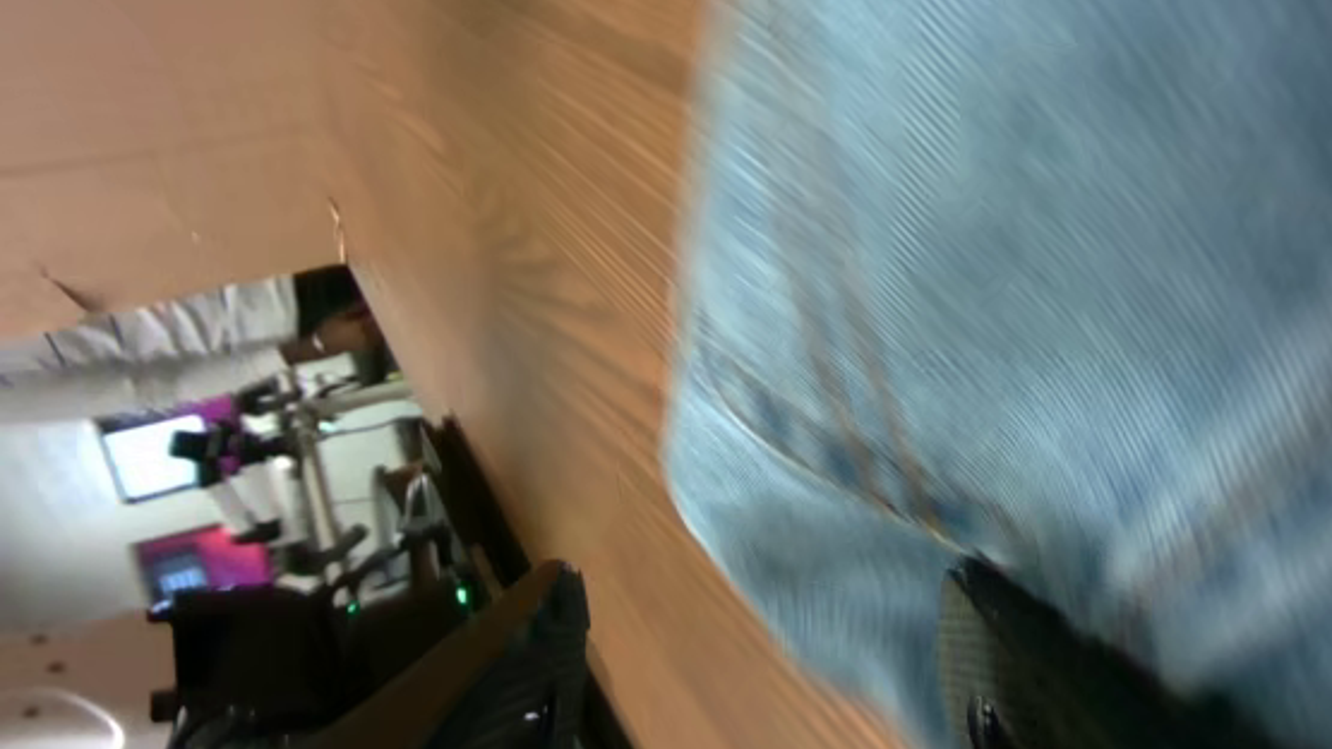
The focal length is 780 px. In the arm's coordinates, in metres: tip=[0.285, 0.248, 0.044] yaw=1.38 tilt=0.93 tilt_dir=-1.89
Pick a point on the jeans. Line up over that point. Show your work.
Jeans: at (1112, 272)
Spot straight below the gripper: (1032, 467)
Offset right in the picture ≈ 0.007 m
Offset up in the picture ≈ 0.035 m
Picture right, in the arm's axes = (cos(yaw), sin(yaw)) = (cos(1.38), sin(1.38)) = (0.190, 0.982)
Picture up, in the arm's axes = (-sin(yaw), cos(yaw)) = (-0.982, 0.190)
Move = offset right × picture right + offset up × picture up = 0.007 × (0.190, 0.982) + 0.035 × (-0.982, 0.190) = (-0.033, 0.014) m
New position = tip + move = (0.285, 0.248) + (-0.033, 0.014) = (0.252, 0.262) m
Length of the move = √((-0.033)² + 0.014²) = 0.036 m
Lined up to begin with (within 0.02 m)? 0.036 ≥ 0.02, so no
